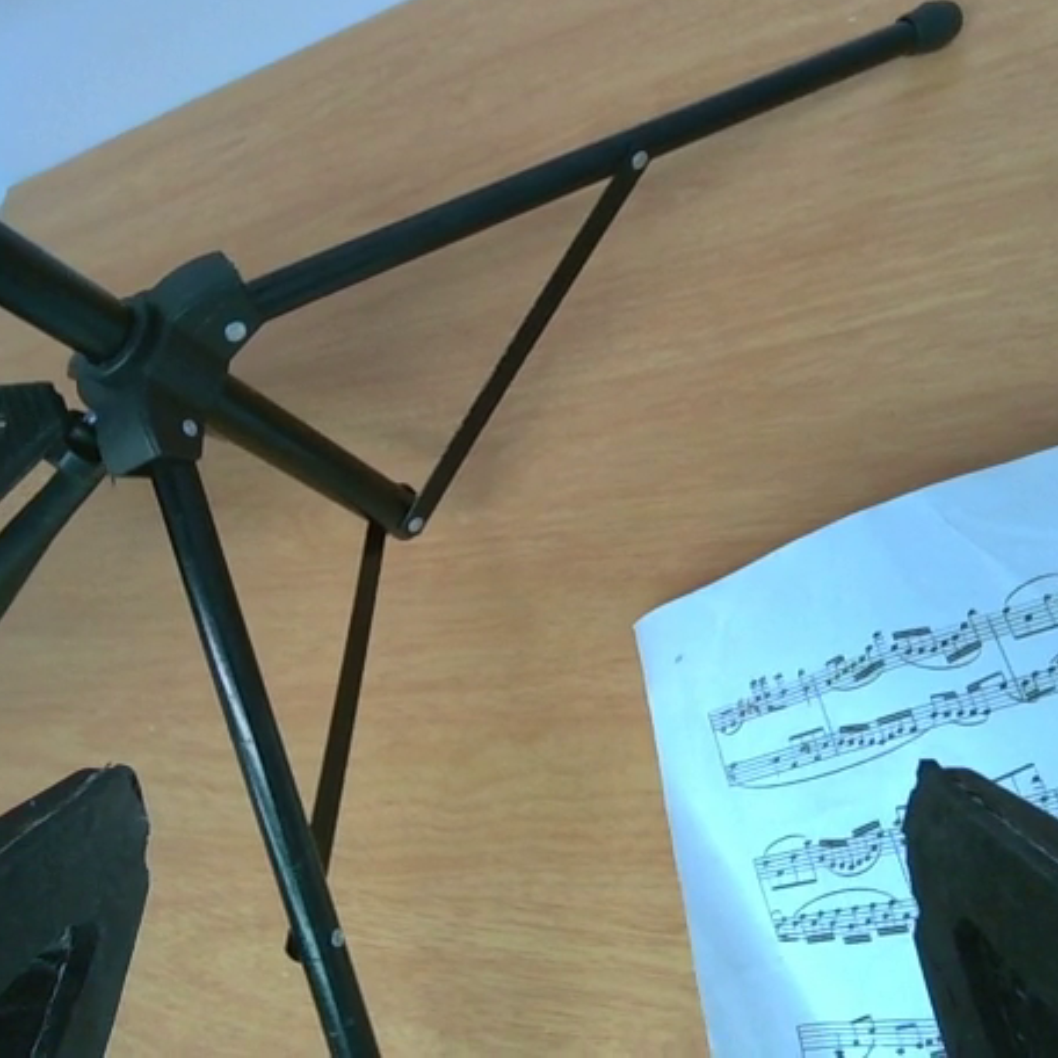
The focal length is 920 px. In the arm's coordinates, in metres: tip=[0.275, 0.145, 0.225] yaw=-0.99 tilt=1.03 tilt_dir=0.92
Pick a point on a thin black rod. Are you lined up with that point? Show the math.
Thin black rod: pixel (625, 182)
Going straight down, the gripper lands at: (880, 912)
Offset right in the image ≈ -0.033 m
Offset up in the image ≈ 0.234 m
Image right, in the arm's axes = (cos(yaw), sin(yaw)) = (cos(-0.99), sin(-0.99)) = (0.549, -0.836)
Image up, in the arm's axes = (-sin(yaw), cos(yaw)) = (0.836, 0.549)
Move = offset right · image right + offset up · image up = -0.033 · (0.549, -0.836) + 0.234 · (0.836, 0.549) = (0.178, 0.156) m
Goal = tip + move = (0.275, 0.145) + (0.178, 0.156) = (0.453, 0.301) m
Length of the move = √(0.178² + 0.156²) = 0.237 m
Lined up (within 0.02 m)? 0.237 ≥ 0.02, so no
